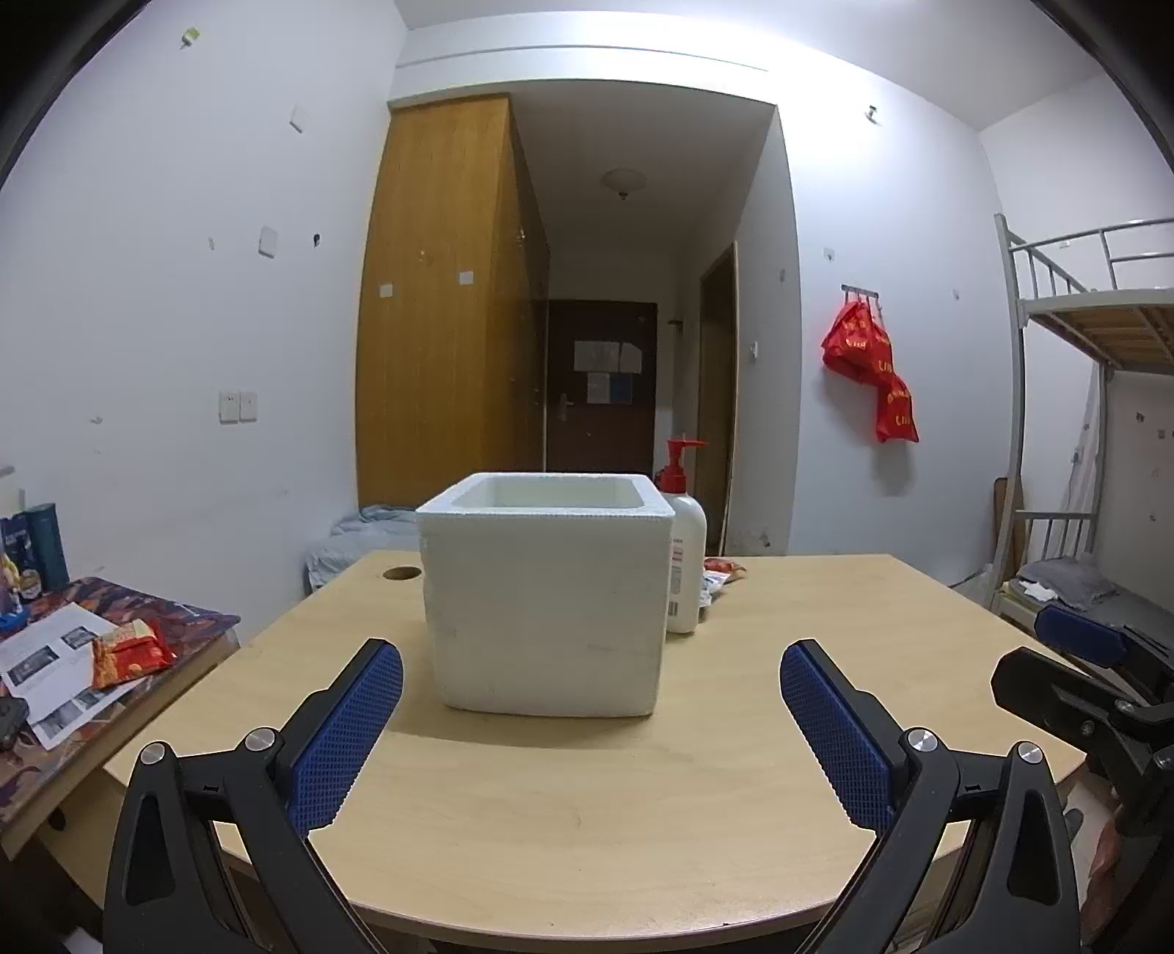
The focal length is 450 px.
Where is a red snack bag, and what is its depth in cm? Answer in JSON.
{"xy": [894, 402], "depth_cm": 154.5}
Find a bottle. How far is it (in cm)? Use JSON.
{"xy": [687, 568], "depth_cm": 44.2}
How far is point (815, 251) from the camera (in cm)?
150.2
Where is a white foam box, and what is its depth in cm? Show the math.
Location: (544, 571)
Edges: (424, 591), (667, 597)
Size in the image = √((667 − 424)² + (597 − 591)²) = 243 px
True size ≈ 16.8 cm
Depth = focal length × true size / size in the image = 450 × 16.8 / 243 = 31.1 cm
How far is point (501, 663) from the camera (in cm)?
30.9
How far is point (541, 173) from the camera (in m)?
2.332
